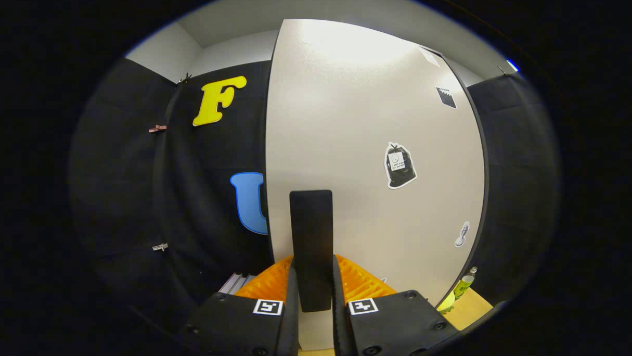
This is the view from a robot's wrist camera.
**Depth estimate for pixel [189, 224], please.
A) 28 cm
B) 62 cm**
B

**Distance, pixel [237, 110] to pixel [194, 106]?
A) 30 cm
B) 14 cm
C) 64 cm**
A

**I need to know if pixel [206, 251] is closer than 30 cm to the camera.
A) No
B) Yes**
A

**Estimate the distance between the camera and pixel [203, 249].
A) 40 cm
B) 25 cm
C) 62 cm**
C

